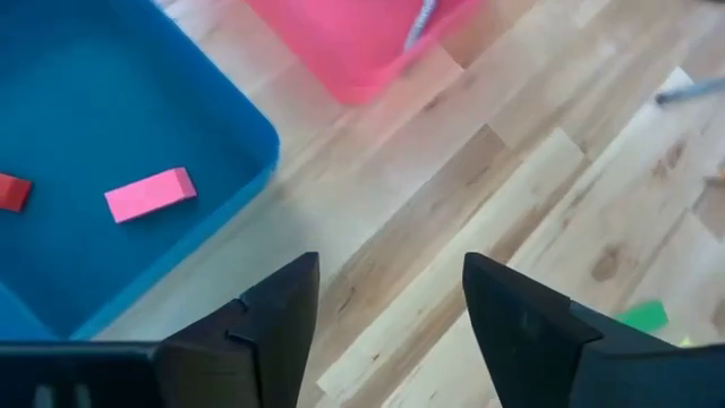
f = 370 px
Query: Determine if the pink eraser located at (156,192) sits right or left of the red eraser located at (14,186) in the picture.
Result: right
Query: Looking at the gripper camera image, is the pink eraser located at (156,192) wider than 5 cm?
Result: no
